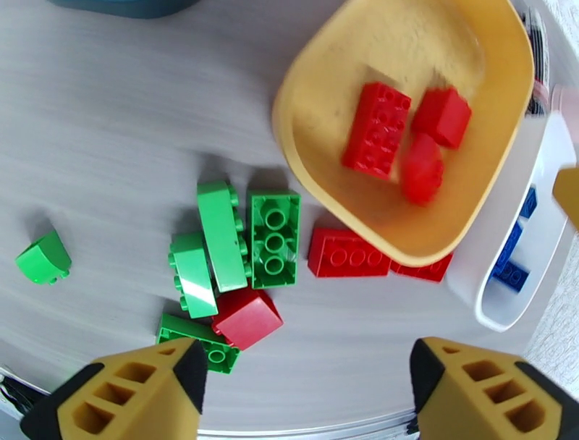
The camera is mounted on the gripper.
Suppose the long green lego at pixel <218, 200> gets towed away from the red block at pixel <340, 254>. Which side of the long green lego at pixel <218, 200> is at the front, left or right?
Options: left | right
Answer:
left
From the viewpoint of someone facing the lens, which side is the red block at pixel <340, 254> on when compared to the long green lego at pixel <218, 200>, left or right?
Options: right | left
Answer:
left
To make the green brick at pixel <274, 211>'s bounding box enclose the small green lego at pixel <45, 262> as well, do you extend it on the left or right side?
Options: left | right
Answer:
left
